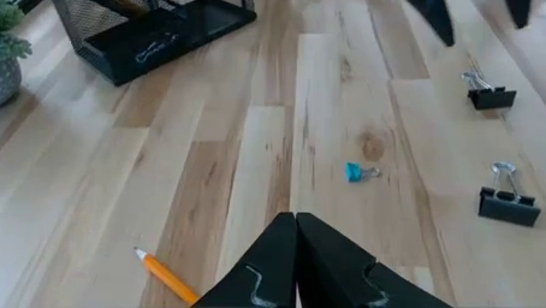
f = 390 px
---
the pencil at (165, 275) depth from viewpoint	24.1 centimeters
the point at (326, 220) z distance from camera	26.9 centimeters
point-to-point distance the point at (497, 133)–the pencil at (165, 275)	28.1 centimeters
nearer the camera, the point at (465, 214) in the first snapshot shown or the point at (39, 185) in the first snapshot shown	the point at (465, 214) in the first snapshot shown
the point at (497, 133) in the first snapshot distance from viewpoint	32.3 centimeters
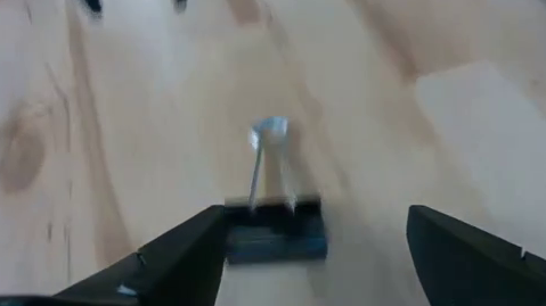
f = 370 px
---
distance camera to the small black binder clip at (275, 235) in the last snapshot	11.7 centimeters
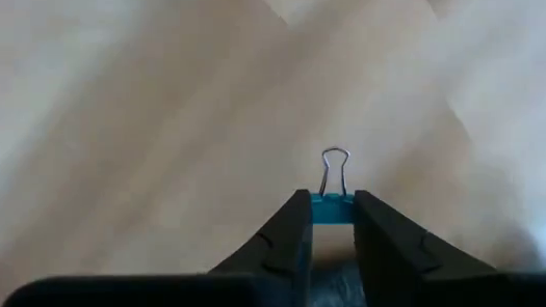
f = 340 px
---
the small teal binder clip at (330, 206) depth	9.9 centimeters
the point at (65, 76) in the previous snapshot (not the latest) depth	16.9 centimeters
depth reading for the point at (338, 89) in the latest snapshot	15.0 centimeters
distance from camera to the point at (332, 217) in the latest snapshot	10.0 centimeters
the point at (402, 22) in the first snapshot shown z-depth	47.9 centimeters
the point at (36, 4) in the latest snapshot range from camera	11.2 centimeters
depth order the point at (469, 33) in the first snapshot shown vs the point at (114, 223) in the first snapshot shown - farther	the point at (469, 33) in the first snapshot shown
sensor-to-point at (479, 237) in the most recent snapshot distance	23.3 centimeters
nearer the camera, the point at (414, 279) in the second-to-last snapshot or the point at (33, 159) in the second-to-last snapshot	the point at (414, 279) in the second-to-last snapshot
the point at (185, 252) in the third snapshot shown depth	17.5 centimeters
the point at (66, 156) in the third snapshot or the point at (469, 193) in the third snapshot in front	the point at (66, 156) in the third snapshot
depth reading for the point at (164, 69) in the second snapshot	16.9 centimeters
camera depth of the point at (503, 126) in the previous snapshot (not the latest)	14.9 centimeters
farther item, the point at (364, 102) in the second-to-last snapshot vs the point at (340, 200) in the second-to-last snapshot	the point at (364, 102) in the second-to-last snapshot
